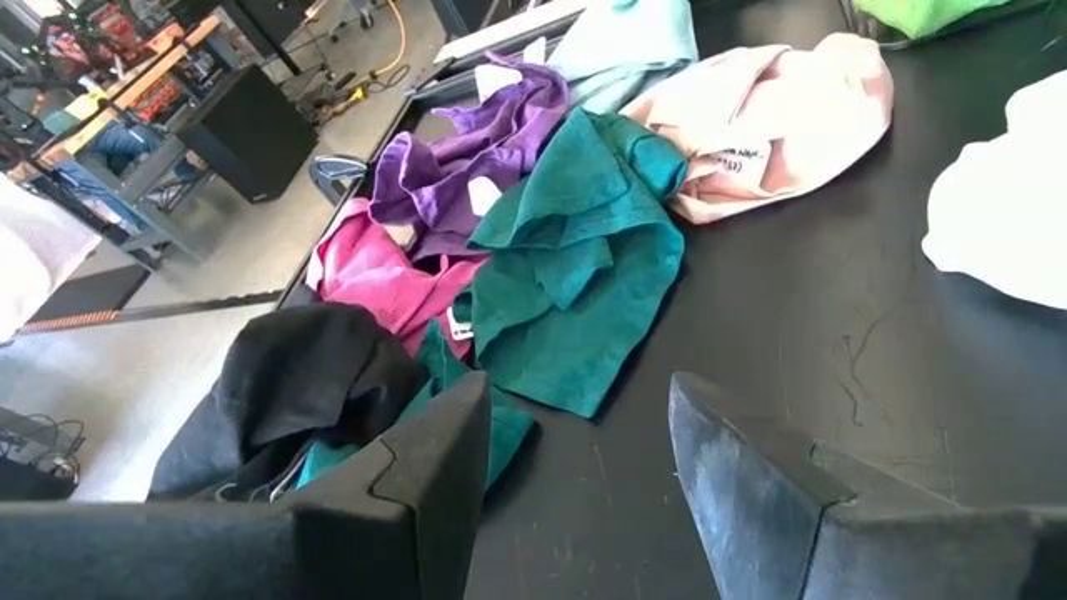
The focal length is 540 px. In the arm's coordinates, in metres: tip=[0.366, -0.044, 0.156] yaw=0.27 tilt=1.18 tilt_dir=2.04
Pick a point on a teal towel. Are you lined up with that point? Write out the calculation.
Teal towel: pixel (561, 299)
Spot straight below the gripper: below the image
Error right in the image ≈ -0.065 m
Error up in the image ≈ 0.186 m
Image right, in the arm's axes = (cos(yaw), sin(yaw)) = (cos(0.27), sin(0.27)) = (0.964, 0.267)
Image up, in the arm's axes = (-sin(yaw), cos(yaw)) = (-0.267, 0.964)
Move = error right × image right + error up × image up = -0.065 × (0.964, 0.267) + 0.186 × (-0.267, 0.964) = (-0.112, 0.162) m
Target = tip + move = (0.366, -0.044) + (-0.112, 0.162) = (0.254, 0.118) m
Length of the move = √((-0.112)² + 0.162²) = 0.197 m
Lined up (within 0.02 m)? 0.197 ≥ 0.02, so no
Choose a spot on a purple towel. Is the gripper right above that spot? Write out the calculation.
Purple towel: pixel (505, 127)
Spot straight below the gripper: below the image
Error right in the image ≈ -0.089 m
Error up in the image ≈ 0.364 m
Image right, in the arm's axes = (cos(yaw), sin(yaw)) = (cos(0.27), sin(0.27)) = (0.964, 0.267)
Image up, in the arm's axes = (-sin(yaw), cos(yaw)) = (-0.267, 0.964)
Move = error right × image right + error up × image up = -0.089 × (0.964, 0.267) + 0.364 × (-0.267, 0.964) = (-0.183, 0.327) m
Target = tip + move = (0.366, -0.044) + (-0.183, 0.327) = (0.183, 0.283) m
Length of the move = √((-0.183)² + 0.327²) = 0.375 m
Lined up (within 0.02 m)? 0.375 ≥ 0.02, so no
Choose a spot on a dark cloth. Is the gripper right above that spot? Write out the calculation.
Dark cloth: pixel (320, 380)
Spot straight below the gripper: below the image
Error right in the image ≈ -0.196 m
Error up in the image ≈ 0.128 m
Image right, in the arm's axes = (cos(yaw), sin(yaw)) = (cos(0.27), sin(0.27)) = (0.964, 0.267)
Image up, in the arm's axes = (-sin(yaw), cos(yaw)) = (-0.267, 0.964)
Move = error right × image right + error up × image up = -0.196 × (0.964, 0.267) + 0.128 × (-0.267, 0.964) = (-0.223, 0.071) m
Target = tip + move = (0.366, -0.044) + (-0.223, 0.071) = (0.143, 0.027) m
Length of the move = √((-0.223)² + 0.071²) = 0.234 m
Lined up (within 0.02 m)? 0.234 ≥ 0.02, so no
